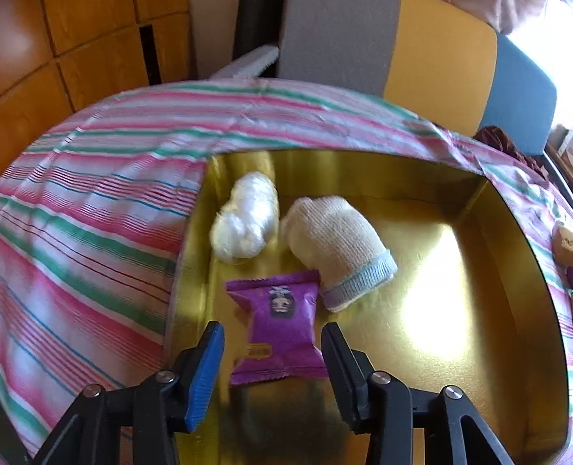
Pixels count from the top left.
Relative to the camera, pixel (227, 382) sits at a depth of 13.0 cm.
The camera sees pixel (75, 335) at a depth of 13.2 cm.
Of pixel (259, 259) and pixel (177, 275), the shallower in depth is pixel (177, 275).
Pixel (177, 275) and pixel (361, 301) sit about 12.2 cm from each other.
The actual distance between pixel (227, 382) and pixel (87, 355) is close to 10.8 cm.
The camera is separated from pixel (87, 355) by 12.5 cm.
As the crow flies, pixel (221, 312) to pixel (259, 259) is 4.7 cm.
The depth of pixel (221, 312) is 15.7 cm.
